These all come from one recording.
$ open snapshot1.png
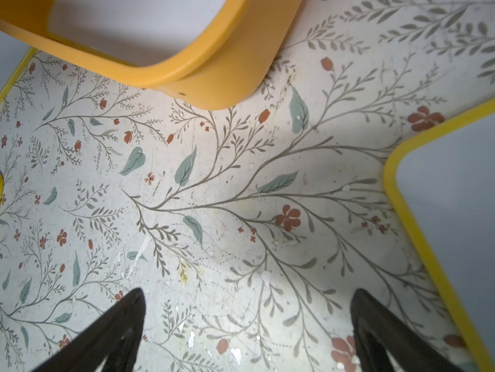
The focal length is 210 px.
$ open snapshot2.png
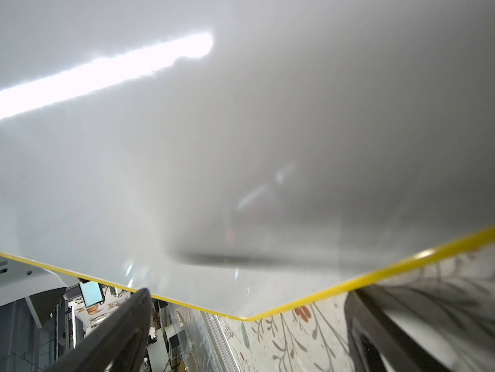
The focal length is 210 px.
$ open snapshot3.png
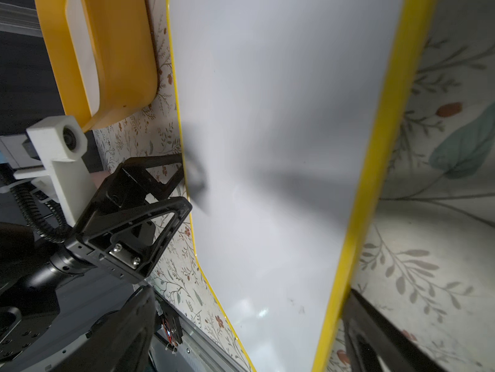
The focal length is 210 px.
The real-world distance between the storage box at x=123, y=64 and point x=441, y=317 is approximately 32.5 cm.
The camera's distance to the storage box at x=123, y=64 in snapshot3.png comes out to 22.4 cm.
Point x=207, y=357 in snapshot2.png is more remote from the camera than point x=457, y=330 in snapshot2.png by 30.2 cm.
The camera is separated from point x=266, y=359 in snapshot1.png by 13.3 cm.
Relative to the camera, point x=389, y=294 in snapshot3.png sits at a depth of 13.0 cm.
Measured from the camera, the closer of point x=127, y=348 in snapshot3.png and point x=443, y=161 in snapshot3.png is point x=127, y=348 in snapshot3.png.
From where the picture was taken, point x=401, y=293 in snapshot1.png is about 11.0 cm away.
